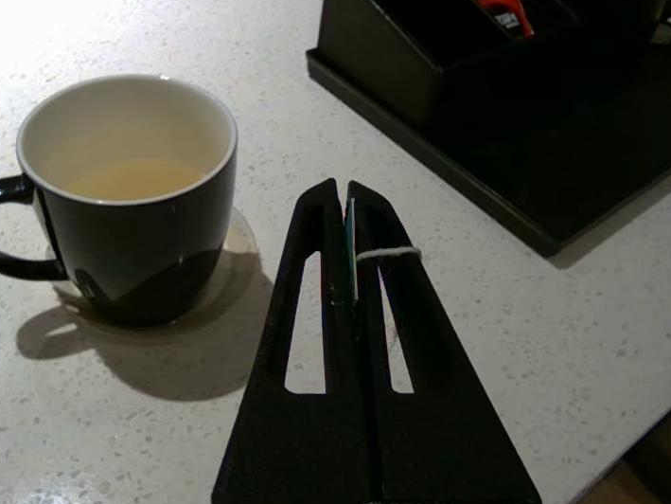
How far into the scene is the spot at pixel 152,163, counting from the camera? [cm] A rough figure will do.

About 29 cm.

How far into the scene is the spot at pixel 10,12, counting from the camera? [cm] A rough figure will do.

About 48 cm.

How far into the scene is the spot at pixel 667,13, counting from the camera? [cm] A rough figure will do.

About 53 cm.

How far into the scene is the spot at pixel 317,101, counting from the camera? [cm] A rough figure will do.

About 45 cm.

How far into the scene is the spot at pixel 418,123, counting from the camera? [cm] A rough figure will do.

About 41 cm.

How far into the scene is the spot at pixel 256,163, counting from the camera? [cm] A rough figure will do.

About 40 cm.

